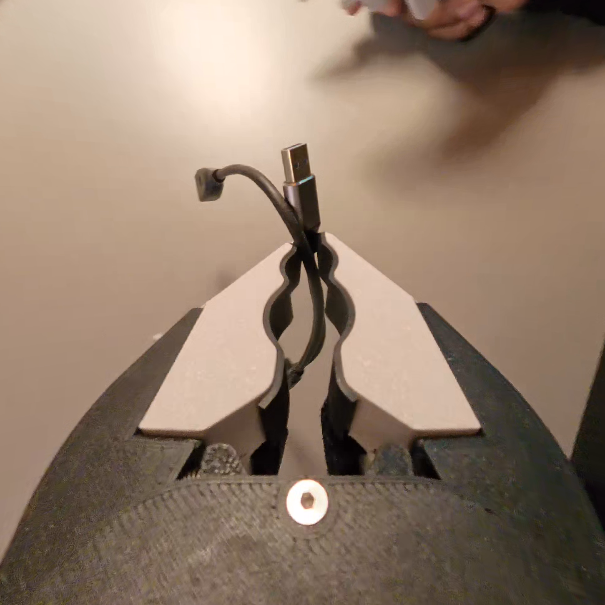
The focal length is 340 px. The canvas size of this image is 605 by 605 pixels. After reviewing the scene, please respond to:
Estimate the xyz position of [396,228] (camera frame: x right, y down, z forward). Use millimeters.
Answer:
(77, -63, 268)

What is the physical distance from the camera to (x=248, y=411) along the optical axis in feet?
0.23

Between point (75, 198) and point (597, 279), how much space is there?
1.396 feet

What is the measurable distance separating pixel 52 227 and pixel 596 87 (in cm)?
48.5

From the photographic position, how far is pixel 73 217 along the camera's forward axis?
0.814 ft

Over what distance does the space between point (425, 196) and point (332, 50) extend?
153 millimetres

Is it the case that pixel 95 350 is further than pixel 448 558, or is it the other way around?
pixel 95 350

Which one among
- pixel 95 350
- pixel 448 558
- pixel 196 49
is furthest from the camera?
pixel 196 49

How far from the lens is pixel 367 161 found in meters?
0.27

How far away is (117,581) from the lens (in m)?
0.05

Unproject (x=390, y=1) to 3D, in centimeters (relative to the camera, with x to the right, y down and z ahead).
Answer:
(7.3, -25.0, 25.4)

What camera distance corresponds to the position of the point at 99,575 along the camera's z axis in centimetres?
4.7

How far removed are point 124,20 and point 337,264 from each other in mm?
314

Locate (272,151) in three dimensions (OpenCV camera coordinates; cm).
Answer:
(-2.4, -12.6, 26.5)

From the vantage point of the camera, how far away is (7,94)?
0.25 metres

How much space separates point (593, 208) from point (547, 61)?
0.14m

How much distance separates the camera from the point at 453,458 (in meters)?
0.06

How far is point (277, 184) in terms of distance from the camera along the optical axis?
0.26 m

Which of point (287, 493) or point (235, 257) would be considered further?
point (235, 257)

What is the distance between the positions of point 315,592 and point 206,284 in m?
0.23

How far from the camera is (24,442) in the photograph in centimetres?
23.4

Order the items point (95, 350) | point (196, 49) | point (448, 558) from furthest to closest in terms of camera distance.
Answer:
point (196, 49), point (95, 350), point (448, 558)

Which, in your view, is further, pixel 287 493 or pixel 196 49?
pixel 196 49
